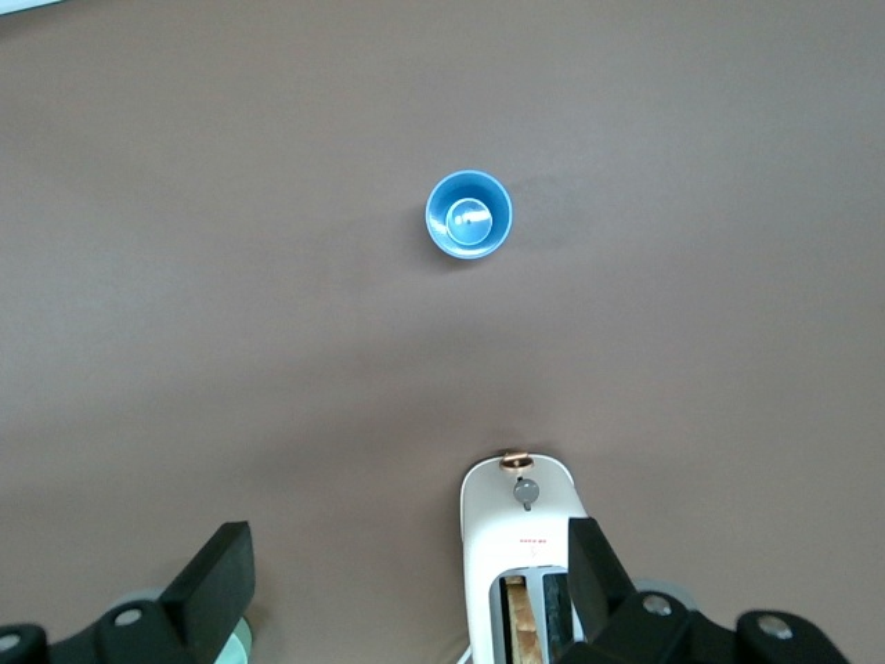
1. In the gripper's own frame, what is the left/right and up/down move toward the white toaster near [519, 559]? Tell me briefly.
Shift 3.2 in right and 7.3 in down.
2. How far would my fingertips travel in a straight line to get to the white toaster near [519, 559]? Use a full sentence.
The Euclidean distance from the gripper fingertips to the white toaster near [519, 559] is 14.5 in.
